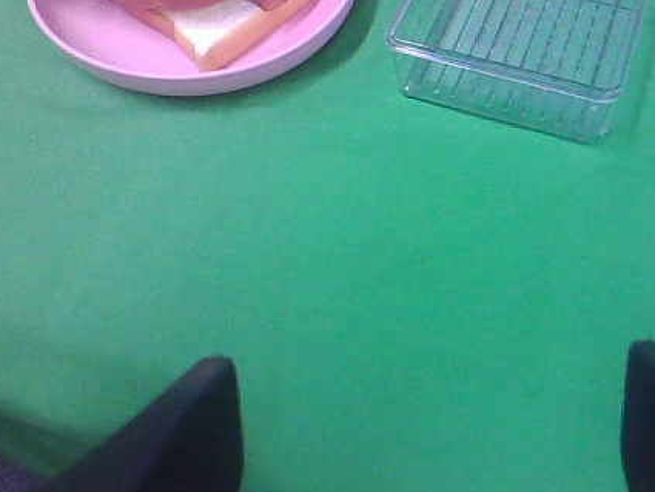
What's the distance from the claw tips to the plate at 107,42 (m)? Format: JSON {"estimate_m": 0.420}
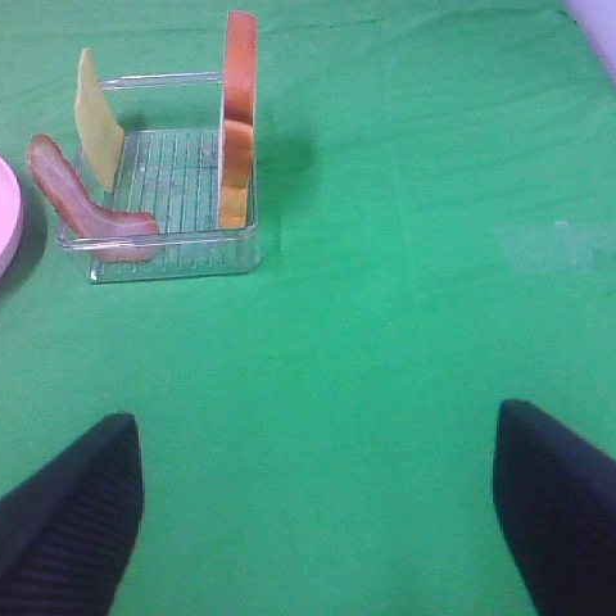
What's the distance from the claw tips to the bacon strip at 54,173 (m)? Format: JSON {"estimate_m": 0.363}
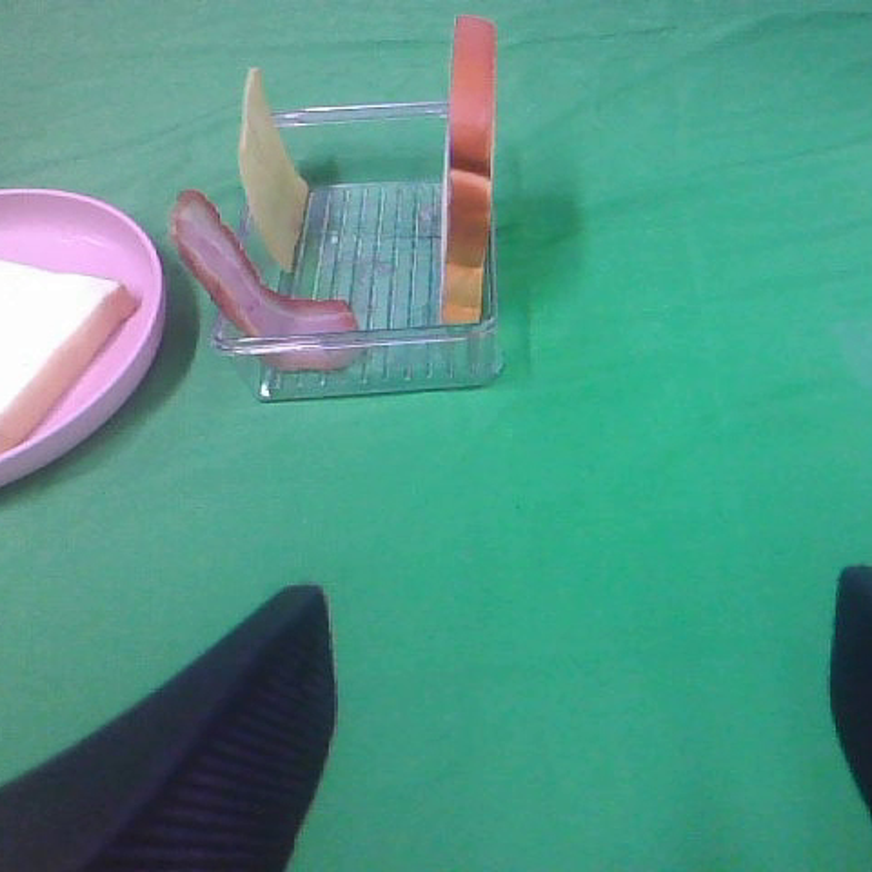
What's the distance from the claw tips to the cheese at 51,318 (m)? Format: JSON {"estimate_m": 0.436}
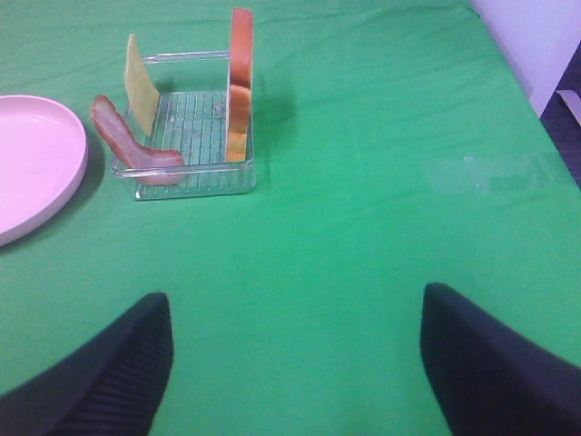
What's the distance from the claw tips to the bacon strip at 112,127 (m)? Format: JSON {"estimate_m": 0.362}
